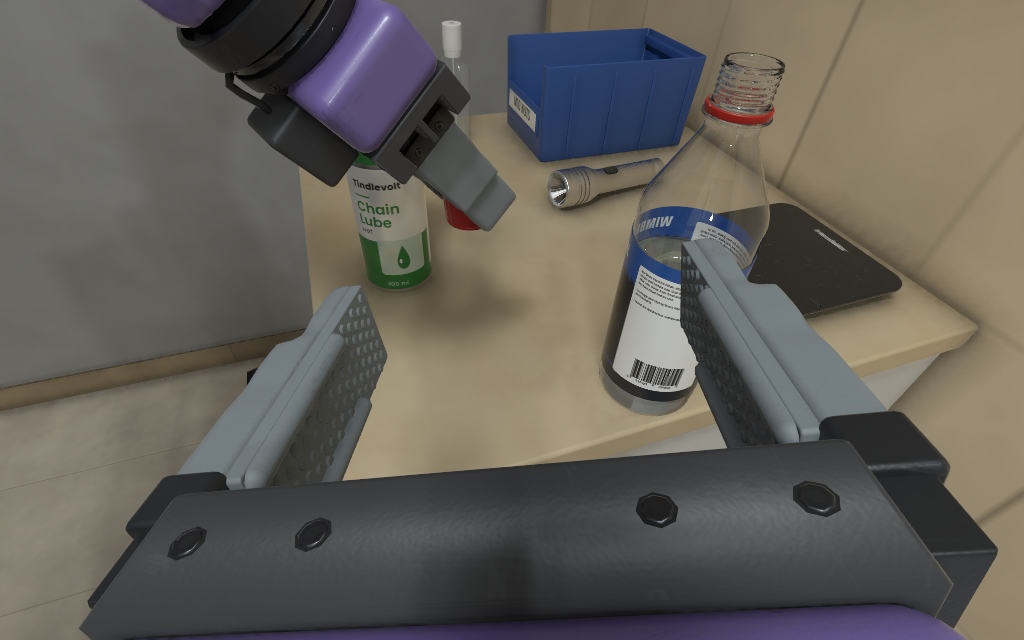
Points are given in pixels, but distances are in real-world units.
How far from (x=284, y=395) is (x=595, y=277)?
1.390ft

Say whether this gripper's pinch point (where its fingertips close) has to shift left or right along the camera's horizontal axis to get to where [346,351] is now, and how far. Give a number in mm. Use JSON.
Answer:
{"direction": "left", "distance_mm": 49}

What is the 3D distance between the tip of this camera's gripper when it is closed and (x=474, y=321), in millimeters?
300

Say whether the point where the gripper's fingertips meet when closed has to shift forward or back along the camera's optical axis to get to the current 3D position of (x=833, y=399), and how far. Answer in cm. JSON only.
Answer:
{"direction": "back", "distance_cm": 7.3}

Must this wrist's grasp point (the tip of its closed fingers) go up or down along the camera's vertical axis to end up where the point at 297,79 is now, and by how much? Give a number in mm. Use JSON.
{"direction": "up", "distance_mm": 85}

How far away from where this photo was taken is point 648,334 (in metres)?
0.326

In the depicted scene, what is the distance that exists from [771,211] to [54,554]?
160.7 centimetres

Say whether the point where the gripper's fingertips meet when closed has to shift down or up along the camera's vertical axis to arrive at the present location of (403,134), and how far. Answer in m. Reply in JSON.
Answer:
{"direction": "up", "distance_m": 0.071}

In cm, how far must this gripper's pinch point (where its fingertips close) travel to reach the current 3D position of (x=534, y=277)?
35.0

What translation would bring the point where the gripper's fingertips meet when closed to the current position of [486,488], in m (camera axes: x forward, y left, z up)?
(-0.088, 0.007, -0.027)

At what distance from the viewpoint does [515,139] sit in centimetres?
74.2

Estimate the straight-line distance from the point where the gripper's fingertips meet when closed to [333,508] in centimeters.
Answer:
9.6

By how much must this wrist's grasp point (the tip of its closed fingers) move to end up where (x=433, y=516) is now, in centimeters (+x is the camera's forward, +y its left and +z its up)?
(-9.1, 1.3, -3.0)

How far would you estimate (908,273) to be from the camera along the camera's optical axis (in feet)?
1.740

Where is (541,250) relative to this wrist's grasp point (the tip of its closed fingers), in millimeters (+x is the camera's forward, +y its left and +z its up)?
(383, -29, 70)

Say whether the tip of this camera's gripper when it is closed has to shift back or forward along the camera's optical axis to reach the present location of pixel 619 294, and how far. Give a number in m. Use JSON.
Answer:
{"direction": "forward", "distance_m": 0.186}

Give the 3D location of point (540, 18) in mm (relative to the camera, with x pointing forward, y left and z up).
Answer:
(1207, -70, 736)

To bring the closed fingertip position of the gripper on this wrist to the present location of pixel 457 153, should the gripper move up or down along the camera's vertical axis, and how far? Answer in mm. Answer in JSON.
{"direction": "up", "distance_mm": 77}

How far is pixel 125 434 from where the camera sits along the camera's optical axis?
136.7cm

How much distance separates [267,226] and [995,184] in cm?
140.2
